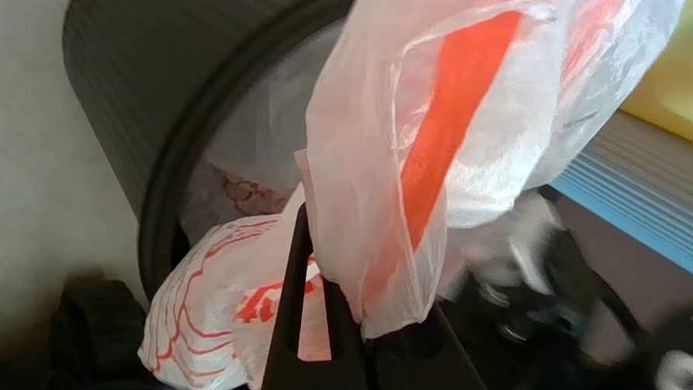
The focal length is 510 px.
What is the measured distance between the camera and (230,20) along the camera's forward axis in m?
0.215

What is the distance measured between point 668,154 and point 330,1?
0.512 metres

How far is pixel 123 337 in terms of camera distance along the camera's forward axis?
0.450 meters

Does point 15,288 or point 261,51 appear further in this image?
point 15,288

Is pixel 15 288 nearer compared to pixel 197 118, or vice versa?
pixel 197 118

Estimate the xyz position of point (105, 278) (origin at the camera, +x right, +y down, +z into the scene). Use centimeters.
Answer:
(-27.1, 9.3, 53.6)

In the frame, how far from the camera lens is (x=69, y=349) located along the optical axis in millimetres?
441

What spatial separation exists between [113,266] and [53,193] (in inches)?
4.74

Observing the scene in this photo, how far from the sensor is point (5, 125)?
1.285ft

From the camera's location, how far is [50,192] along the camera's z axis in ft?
1.462

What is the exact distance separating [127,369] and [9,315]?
0.155 metres

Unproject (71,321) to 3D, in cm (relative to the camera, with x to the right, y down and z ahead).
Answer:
(-27.1, 12.3, 46.4)

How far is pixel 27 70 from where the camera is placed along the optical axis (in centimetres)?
38.1

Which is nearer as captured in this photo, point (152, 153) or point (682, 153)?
point (152, 153)

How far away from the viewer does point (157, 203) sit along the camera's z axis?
0.667 feet

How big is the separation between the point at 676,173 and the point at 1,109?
2.120 ft

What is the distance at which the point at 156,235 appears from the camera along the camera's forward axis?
21.0cm
